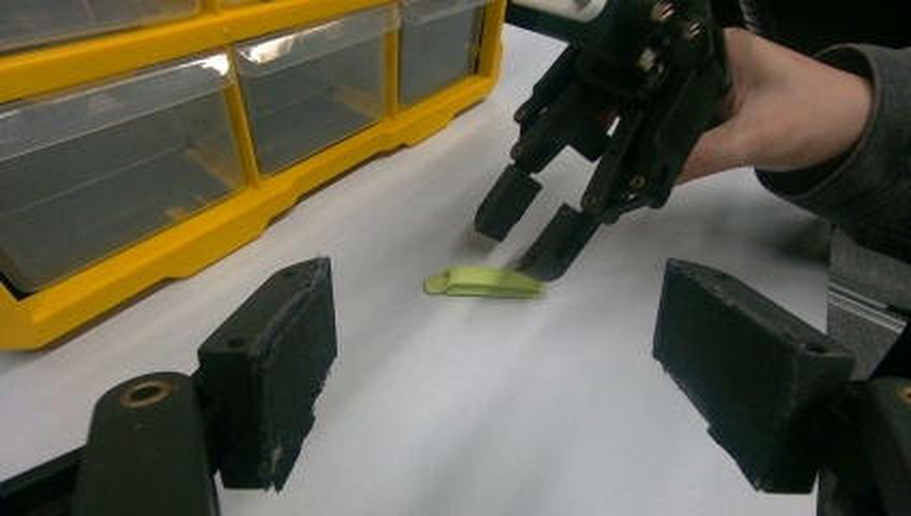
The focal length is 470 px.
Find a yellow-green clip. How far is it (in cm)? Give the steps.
Pixel: (484, 282)
Endpoints: (426, 280), (542, 284)
Apparent size = √((542 - 426)² + (284 - 280)²) = 116 px
Physical size ≈ 6.6 cm
Distance from the camera = focal length · physical size / apparent size = 470 · 6.6 / 116 = 26.7 cm
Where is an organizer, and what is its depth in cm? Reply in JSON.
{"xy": [175, 130], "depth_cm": 22.5}
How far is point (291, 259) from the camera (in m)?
0.274
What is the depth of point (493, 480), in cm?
19.5
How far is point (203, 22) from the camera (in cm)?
20.6
